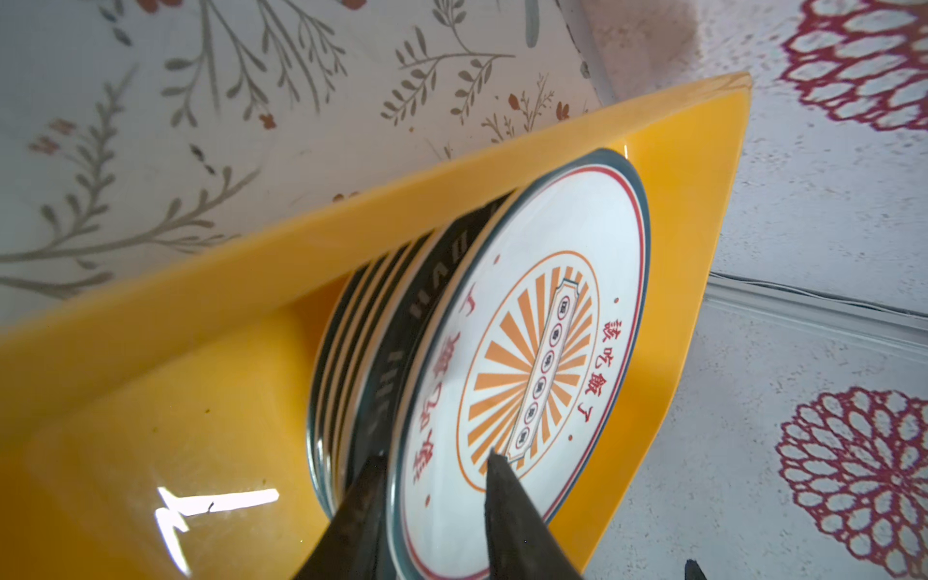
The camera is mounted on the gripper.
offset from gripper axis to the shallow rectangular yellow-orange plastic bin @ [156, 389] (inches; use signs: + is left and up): (+3.0, +0.9)
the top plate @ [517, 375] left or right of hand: right
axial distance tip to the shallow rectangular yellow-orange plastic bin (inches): 0.3
